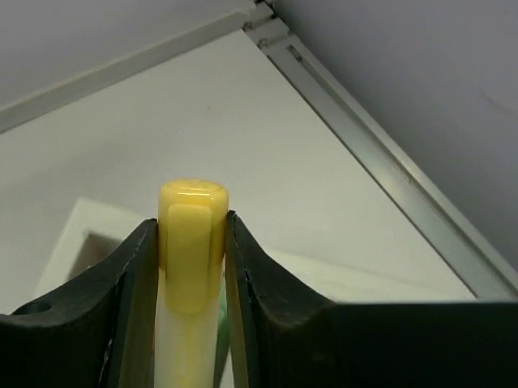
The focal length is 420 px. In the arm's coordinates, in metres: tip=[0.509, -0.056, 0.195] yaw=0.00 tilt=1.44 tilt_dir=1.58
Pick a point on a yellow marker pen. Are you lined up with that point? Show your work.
Yellow marker pen: at (194, 206)
Spot straight below the gripper: (192, 228)
Error right in the picture ≈ 0.002 m
Error up in the picture ≈ 0.000 m
Picture right, in the arm's axes = (cos(yaw), sin(yaw)) = (cos(0.00), sin(0.00)) = (1.000, 0.000)
Picture up, in the arm's axes = (-sin(yaw), cos(yaw)) = (0.000, 1.000)
Move = error right × picture right + error up × picture up = 0.002 × (1.000, 0.000) + 0.000 × (0.000, 1.000) = (0.002, 0.000) m
New position = tip + move = (0.509, -0.056) + (0.002, 0.000) = (0.511, -0.056) m
Distance to move = √(0.002² + 0.000²) = 0.002 m
Lined up (within 0.02 m)? 0.002 < 0.02, so yes
